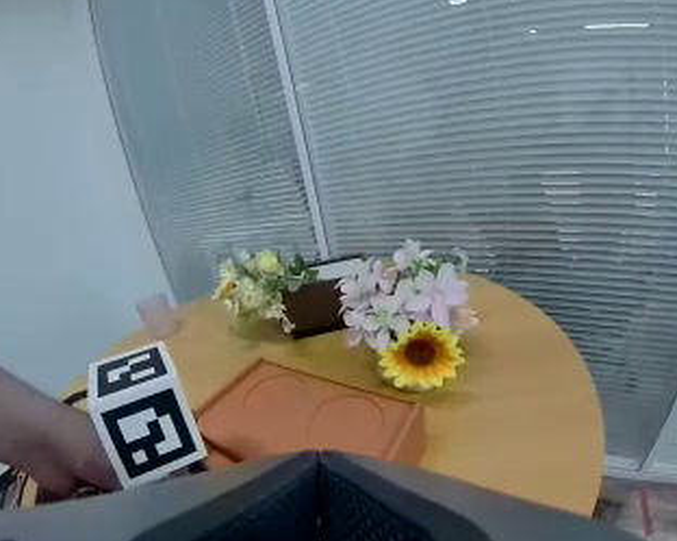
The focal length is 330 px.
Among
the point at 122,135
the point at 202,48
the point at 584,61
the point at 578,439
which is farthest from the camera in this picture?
the point at 122,135

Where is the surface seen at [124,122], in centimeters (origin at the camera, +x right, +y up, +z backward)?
(-106.1, 75.8, -141.5)

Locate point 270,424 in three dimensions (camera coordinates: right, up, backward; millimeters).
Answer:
(-77, -173, -342)

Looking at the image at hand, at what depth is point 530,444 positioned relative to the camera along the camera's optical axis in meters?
0.318

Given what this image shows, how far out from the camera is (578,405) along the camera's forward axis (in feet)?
1.142

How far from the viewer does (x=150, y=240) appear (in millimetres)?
1666

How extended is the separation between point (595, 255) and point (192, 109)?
4.589ft

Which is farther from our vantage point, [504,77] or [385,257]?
[385,257]

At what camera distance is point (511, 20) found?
23.02 inches

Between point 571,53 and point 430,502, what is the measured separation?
2.798 ft

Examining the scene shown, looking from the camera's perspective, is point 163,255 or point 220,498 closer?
point 220,498

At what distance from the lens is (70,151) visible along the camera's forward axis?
1.337 metres

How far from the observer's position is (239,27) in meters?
0.911

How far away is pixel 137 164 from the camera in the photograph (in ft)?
4.885

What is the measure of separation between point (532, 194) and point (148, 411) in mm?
835

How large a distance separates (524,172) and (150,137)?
1.498m

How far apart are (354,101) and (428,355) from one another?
0.731m

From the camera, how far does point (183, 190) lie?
1.369 m

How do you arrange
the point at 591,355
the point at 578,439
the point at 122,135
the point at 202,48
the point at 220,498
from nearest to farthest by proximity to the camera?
the point at 220,498, the point at 578,439, the point at 591,355, the point at 202,48, the point at 122,135

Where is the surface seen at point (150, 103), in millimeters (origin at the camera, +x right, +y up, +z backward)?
(-820, 752, -1265)

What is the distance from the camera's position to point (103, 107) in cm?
142.5

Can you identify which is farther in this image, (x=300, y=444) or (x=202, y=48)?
(x=202, y=48)

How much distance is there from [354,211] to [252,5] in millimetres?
725
